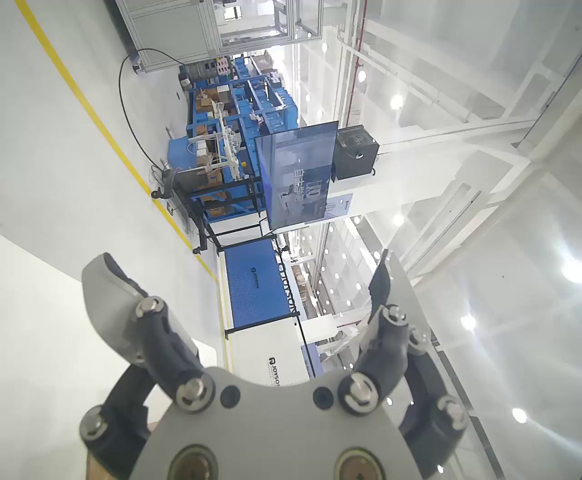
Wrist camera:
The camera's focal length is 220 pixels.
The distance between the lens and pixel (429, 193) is 160.7 inches.
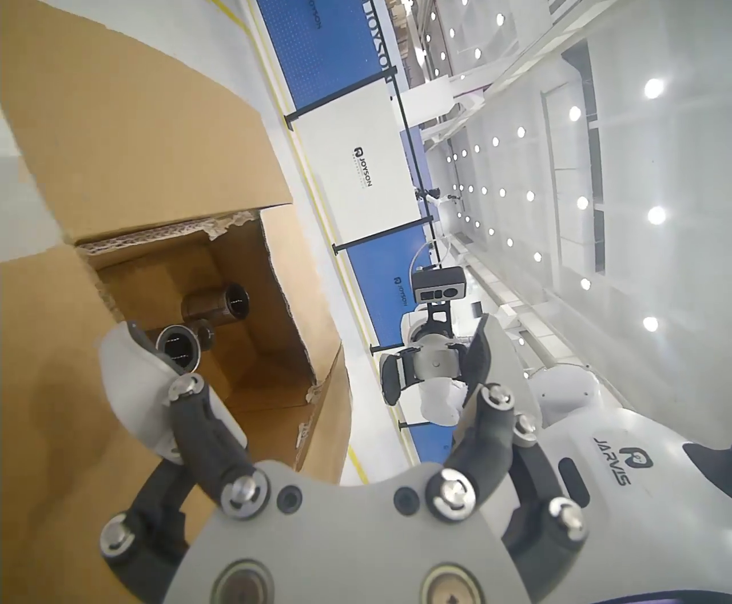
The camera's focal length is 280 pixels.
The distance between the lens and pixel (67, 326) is 4.2 inches.
